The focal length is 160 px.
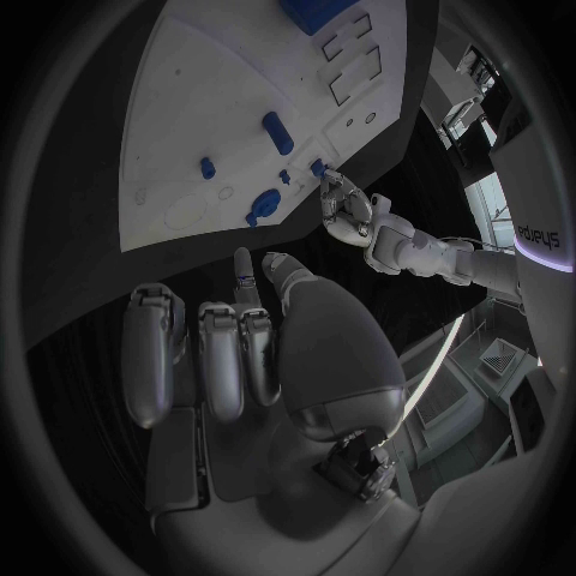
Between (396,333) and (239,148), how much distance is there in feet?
4.680

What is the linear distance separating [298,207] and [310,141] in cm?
23.7

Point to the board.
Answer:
[229,84]

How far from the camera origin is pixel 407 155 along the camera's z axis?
1052 millimetres

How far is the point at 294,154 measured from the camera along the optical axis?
0.221 meters

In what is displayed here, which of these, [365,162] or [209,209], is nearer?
[209,209]

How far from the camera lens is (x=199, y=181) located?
0.164m

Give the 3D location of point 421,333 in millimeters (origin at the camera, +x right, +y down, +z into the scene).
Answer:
(1299, 341, 1167)

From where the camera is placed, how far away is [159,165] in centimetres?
10.0

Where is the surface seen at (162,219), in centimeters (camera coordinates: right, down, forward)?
(-15.8, -7.2, 17.0)

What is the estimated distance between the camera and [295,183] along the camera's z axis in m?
0.307

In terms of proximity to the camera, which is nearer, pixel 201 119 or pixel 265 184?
pixel 201 119

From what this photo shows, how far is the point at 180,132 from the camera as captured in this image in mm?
91

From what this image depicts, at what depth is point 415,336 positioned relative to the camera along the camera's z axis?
117.0cm

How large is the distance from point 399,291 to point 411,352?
181.7 centimetres

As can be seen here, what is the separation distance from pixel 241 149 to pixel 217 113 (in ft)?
0.175

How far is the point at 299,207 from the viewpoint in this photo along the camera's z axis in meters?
0.447
